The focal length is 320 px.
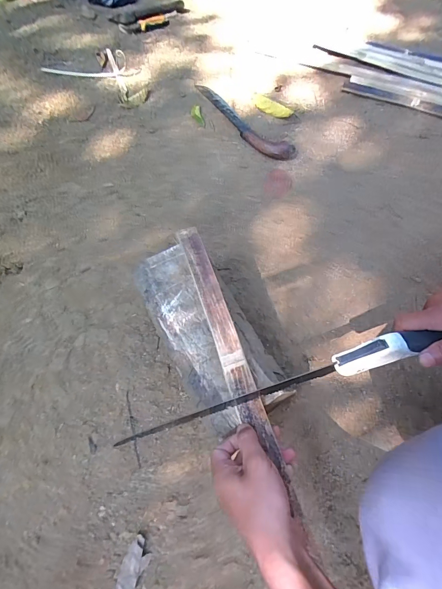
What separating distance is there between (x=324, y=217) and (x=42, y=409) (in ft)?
2.12

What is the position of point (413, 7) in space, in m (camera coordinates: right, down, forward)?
(0.720, -1.071, 1.098)

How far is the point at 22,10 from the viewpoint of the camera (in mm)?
1267

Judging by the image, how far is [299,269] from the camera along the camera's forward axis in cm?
64.5

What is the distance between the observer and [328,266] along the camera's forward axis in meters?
0.65

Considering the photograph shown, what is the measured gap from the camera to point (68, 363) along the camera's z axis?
22.34 inches

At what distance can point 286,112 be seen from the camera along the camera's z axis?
83.4cm

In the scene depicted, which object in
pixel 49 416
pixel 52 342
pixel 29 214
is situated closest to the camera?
pixel 49 416

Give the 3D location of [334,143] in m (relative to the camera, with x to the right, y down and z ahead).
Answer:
(0.304, -0.405, 0.818)

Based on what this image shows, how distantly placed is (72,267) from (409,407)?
2.199ft

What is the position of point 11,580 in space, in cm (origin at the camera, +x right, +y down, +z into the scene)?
(-26.7, 36.6, 44.6)

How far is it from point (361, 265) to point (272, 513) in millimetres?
499

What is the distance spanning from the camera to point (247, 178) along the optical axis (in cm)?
75.2

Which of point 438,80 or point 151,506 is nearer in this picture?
point 151,506

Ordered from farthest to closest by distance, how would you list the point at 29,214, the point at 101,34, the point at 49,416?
1. the point at 101,34
2. the point at 29,214
3. the point at 49,416

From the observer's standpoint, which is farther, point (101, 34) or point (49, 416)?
point (101, 34)

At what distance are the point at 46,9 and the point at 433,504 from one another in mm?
1874

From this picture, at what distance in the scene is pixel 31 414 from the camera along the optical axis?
53.2 cm

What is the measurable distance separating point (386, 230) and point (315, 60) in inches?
26.61

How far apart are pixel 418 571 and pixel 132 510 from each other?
424 mm

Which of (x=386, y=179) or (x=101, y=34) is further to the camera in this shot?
(x=101, y=34)

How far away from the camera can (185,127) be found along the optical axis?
2.819 feet

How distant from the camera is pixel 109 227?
70.8 centimetres
